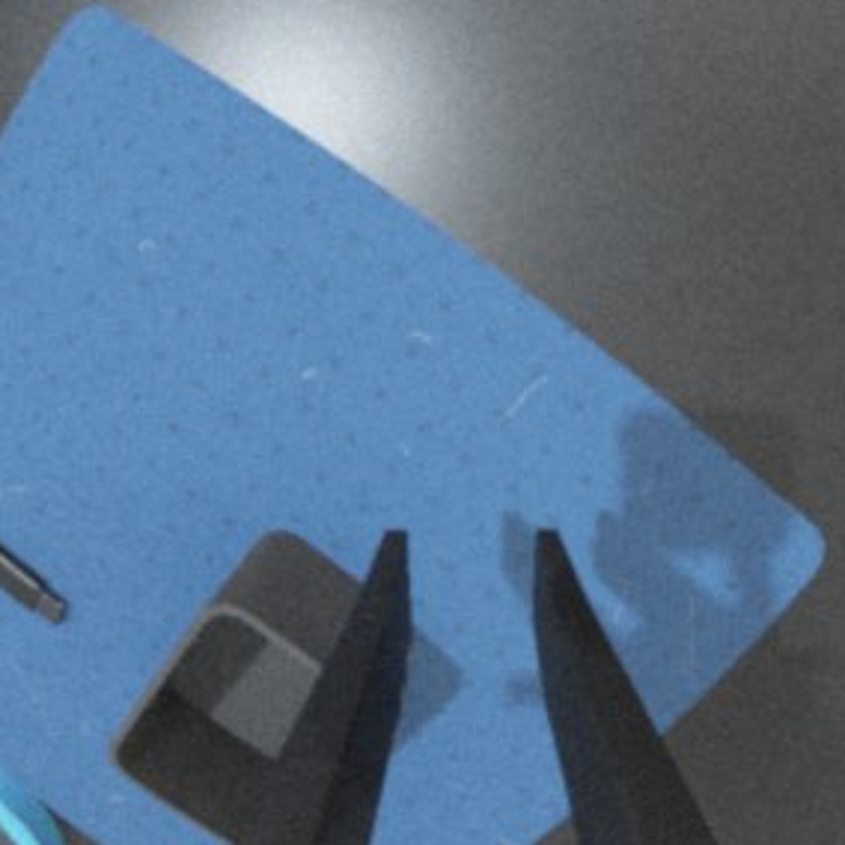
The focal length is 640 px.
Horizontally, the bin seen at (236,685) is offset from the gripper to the left.
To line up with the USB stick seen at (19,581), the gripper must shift left.
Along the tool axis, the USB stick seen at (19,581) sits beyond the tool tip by 3 inches.
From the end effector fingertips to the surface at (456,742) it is 5 inches.
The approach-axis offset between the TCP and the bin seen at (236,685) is 3 inches.
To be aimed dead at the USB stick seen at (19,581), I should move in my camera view down.
